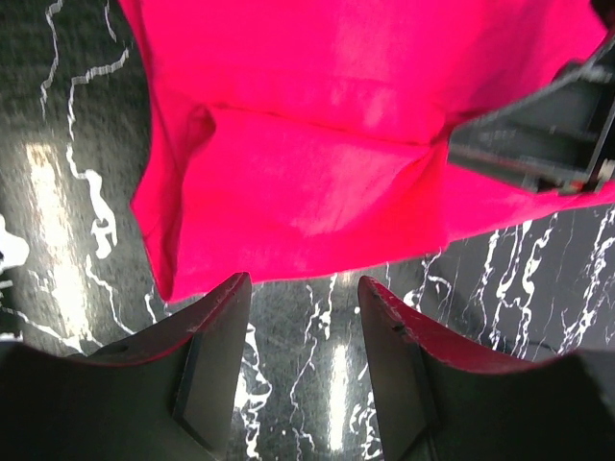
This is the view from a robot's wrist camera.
> remaining fingertip advance to the red cloth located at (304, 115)? (Unit: m) Number only.
0.130
